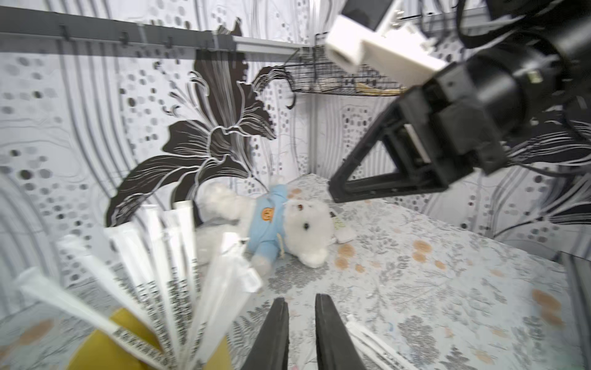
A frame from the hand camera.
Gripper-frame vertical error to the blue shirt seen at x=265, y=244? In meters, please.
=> 0.205 m down
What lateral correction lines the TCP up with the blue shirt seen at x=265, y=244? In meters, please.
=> 0.068 m left
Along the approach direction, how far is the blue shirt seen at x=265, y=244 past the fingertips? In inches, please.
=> 10.6 in
